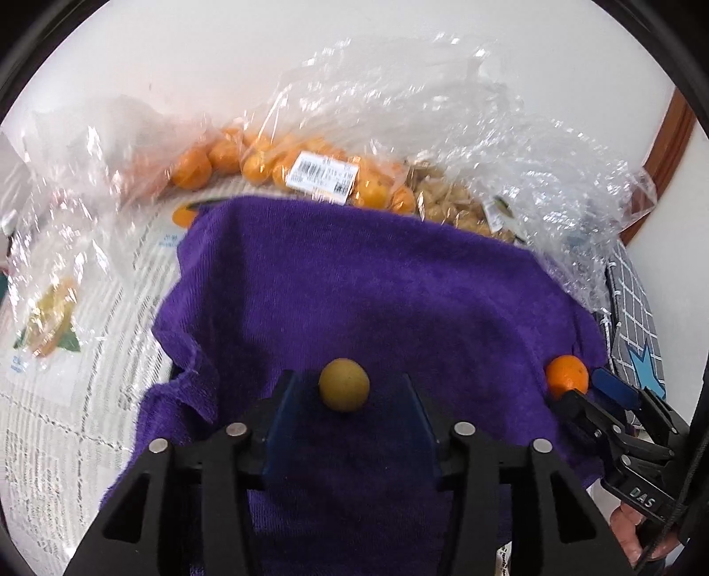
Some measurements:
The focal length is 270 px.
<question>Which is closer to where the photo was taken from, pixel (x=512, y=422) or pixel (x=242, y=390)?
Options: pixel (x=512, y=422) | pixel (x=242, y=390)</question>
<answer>pixel (x=242, y=390)</answer>
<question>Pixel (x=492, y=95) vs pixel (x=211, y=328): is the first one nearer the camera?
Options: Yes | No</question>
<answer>No</answer>
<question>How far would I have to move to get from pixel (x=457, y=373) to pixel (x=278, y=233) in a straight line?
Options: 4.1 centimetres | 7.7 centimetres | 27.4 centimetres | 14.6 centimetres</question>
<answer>14.6 centimetres</answer>
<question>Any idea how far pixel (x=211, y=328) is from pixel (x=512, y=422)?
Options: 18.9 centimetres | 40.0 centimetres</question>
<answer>18.9 centimetres</answer>
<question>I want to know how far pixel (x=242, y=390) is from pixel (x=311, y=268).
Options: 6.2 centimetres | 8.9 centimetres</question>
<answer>8.9 centimetres</answer>
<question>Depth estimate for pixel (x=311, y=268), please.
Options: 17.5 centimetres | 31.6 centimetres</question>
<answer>17.5 centimetres</answer>
